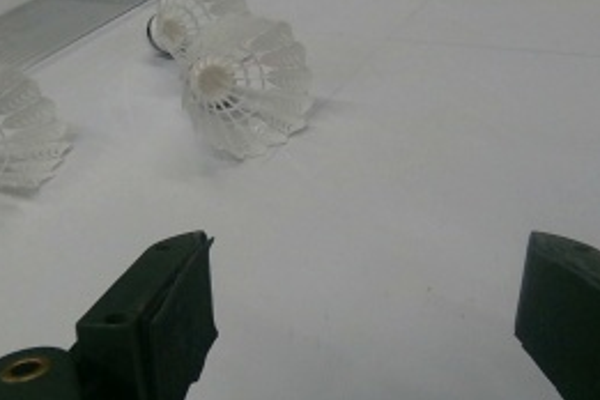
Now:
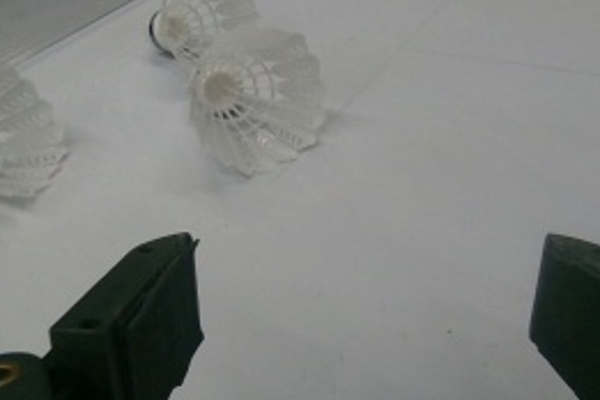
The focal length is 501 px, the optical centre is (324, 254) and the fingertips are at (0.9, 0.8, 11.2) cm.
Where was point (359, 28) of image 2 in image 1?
[349, 24]
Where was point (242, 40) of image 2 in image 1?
[232, 31]
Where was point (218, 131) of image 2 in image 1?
[211, 120]
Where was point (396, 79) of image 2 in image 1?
[383, 68]
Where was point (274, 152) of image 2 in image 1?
[265, 137]
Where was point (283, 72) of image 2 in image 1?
[272, 61]
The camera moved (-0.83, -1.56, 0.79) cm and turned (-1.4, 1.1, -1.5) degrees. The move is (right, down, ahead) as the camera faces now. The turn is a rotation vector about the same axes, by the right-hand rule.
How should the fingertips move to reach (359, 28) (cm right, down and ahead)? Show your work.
Same point in image 1: (349, 24)
Lens distortion: small
With the camera's turn undone = (349, 24) rotated by (1.4, -1.1, 1.5) degrees = (346, 10)
Disparity in y = 10 - 28 = -18 px
Pixels from centre = 10 - 254 = -244 px
Depth = (focal length * move down - pixels from centre * move ahead) / disparity = (501 * (-1.56) - (-244) * 0.79) / (-18) = (-781.56 - (-192.76)) / (-18) = -588.8 / (-18) = 32.7 cm
Right of the camera = (x - centre x) * depth / focal length = (359 - 324) * 32.7 / 501 = 2.3 cm
Down from the camera = (y - centre y) * depth / focal length = (28 - 254) * 32.7 / 501 = -14.8 cm
From the fingertips = (right, down, depth) - fingertips = (2.3, -14.8, 32.7) - (0.9, 0.8, 11.2) = (1.4, -15.6, 21.5) cm
If I closed now, would that point be between the fingertips? no
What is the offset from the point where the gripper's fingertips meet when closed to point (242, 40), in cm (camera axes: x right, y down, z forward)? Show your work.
Same point in image 1: (232, 31)
Lens distortion: small
With the camera's turn undone = (232, 31) rotated by (1.4, -1.1, 1.5) degrees = (227, 13)
Disparity in y = 13 - 40 = -27 px
Pixels from centre = 13 - 254 = -241 px
Depth = (focal length * move down - pixels from centre * move ahead) / disparity = (501 * (-1.56) - (-241) * 0.79) / (-27) = (-781.56 - (-190.39)) / (-27) = -591.17 / (-27) = 21.9 cm
Right of the camera = (x - centre x) * depth / focal length = (242 - 324) * 21.9 / 501 = -3.6 cm
Down from the camera = (y - centre y) * depth / focal length = (40 - 254) * 21.9 / 501 = -9.4 cm
From the fingertips = (right, down, depth) - fingertips = (-3.6, -9.4, 21.9) - (0.9, 0.8, 11.2) = (-4.5, -10.2, 10.7) cm
If I closed now, would that point be between the fingertips? no
